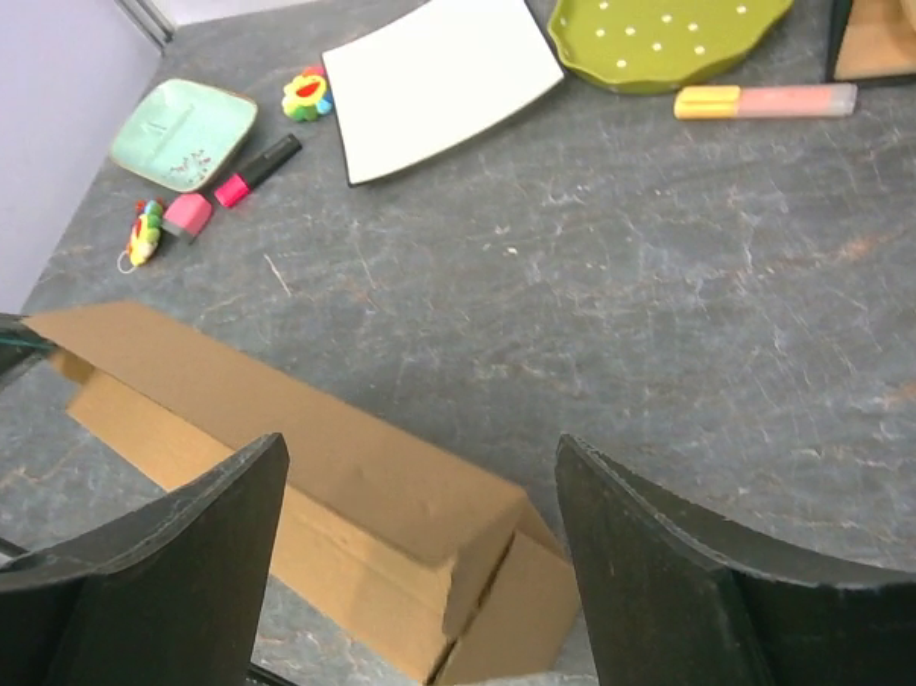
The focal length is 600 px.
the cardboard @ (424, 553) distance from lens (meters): 0.17
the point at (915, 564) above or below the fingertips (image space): below
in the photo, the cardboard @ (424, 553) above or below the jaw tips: below
